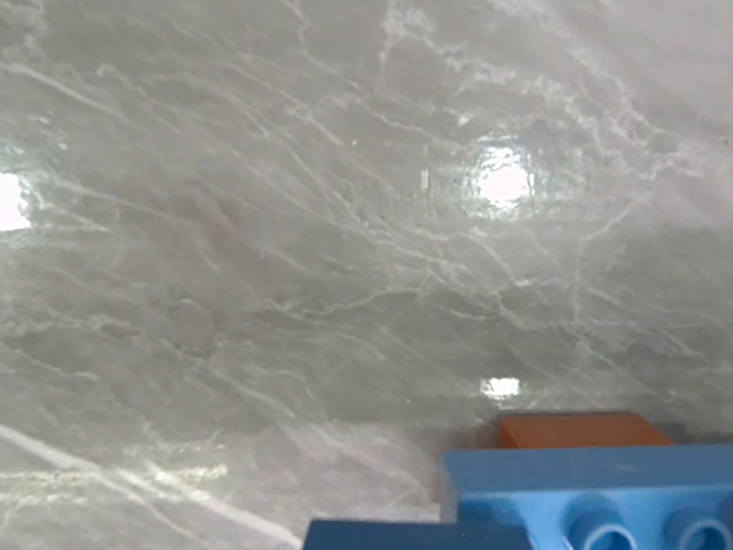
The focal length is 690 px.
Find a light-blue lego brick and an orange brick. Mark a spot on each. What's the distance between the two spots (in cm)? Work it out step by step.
Light-blue lego brick: pixel (626, 515), depth ≈ 11.8 cm
Orange brick: pixel (572, 425), depth ≈ 14.9 cm
Difference in the image plane ≈ 0.9 cm
Depth difference = 14.9 - 11.8 = 3.1 cm
Distance = √(difference in the image plane² + depth difference²) = √(0.9² + 3.1²) = 3.2 cm
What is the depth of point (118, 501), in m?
0.146
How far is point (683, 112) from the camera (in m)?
0.150
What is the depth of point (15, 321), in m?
0.141
